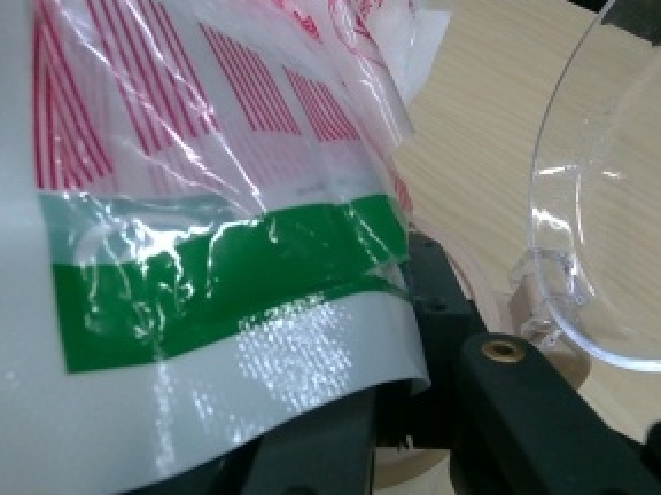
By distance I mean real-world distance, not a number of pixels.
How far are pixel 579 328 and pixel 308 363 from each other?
0.07 metres

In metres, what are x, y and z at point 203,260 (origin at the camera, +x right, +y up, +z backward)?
(-0.017, -0.002, -0.068)

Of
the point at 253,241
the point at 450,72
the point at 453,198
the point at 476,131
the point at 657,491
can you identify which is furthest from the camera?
the point at 450,72

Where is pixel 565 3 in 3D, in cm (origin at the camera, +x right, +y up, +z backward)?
(24.6, 25.6, -50.6)

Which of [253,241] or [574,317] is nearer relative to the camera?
[253,241]

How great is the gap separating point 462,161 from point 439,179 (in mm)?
26

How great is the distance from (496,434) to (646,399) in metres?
0.19

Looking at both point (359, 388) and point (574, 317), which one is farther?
point (574, 317)

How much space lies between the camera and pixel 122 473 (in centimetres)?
5.8

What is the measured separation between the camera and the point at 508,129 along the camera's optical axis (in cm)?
34.5

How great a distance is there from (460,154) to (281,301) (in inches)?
10.94

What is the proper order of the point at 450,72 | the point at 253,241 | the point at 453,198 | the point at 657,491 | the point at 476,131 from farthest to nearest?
the point at 450,72 → the point at 476,131 → the point at 453,198 → the point at 253,241 → the point at 657,491

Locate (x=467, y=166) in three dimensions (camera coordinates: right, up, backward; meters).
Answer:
(0.088, 0.052, -0.316)

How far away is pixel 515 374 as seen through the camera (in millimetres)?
69

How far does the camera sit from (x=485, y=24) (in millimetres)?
463

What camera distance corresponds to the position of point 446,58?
0.41 m

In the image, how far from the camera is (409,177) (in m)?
0.31

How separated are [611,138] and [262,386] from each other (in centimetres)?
10.4

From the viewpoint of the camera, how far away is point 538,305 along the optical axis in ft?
0.38

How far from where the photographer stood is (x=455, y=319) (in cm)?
8.4

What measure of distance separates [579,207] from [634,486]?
8.6 centimetres

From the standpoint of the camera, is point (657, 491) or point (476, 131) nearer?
point (657, 491)

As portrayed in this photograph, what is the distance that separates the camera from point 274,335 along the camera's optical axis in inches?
2.67
